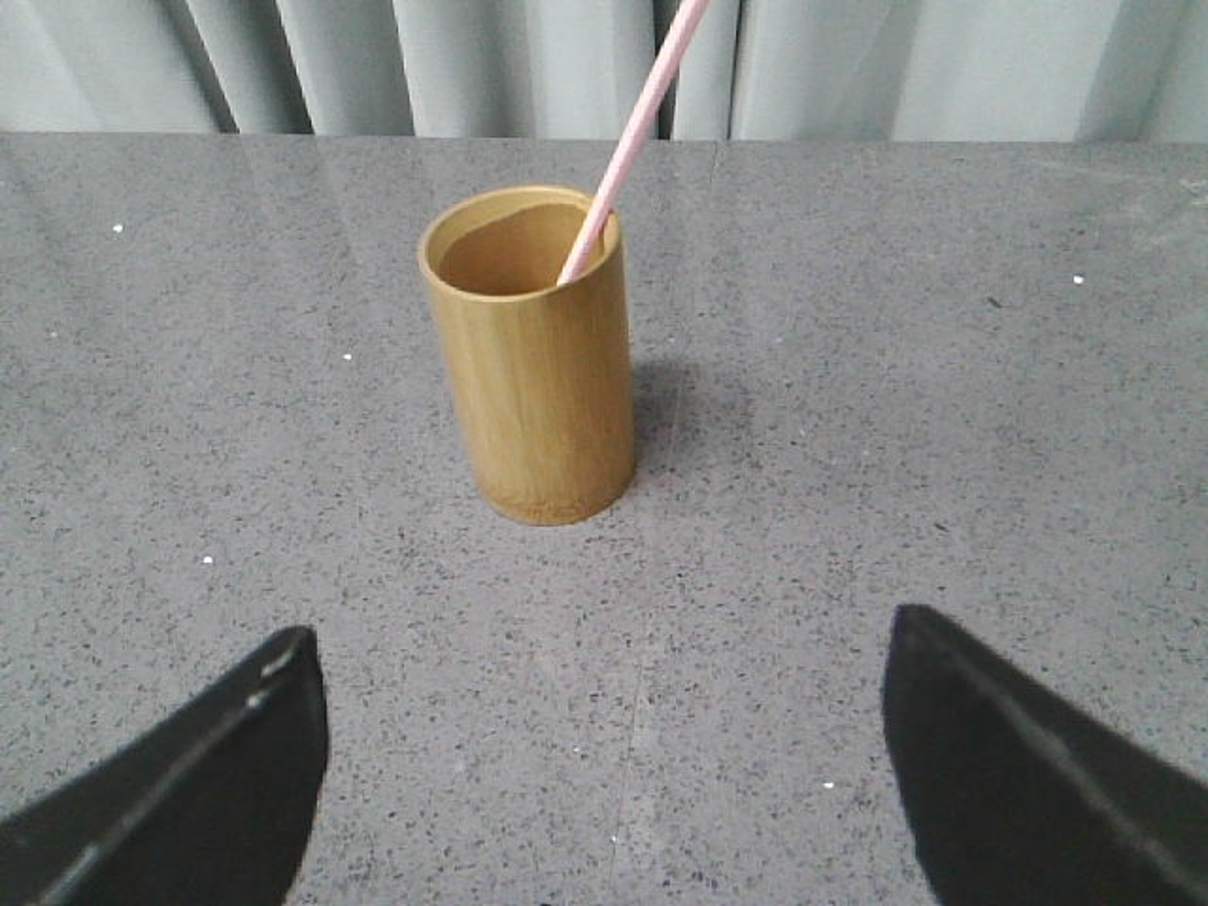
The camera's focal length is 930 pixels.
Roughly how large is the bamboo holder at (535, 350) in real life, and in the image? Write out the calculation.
Real size ~ 14.7 cm
Edge pixels: (506, 190), (586, 516)
Size in the image = sqrt((586 - 506)**2 + (516 - 190)**2) = 336 px
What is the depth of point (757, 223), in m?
0.597
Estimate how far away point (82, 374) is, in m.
0.530
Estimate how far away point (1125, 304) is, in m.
0.511
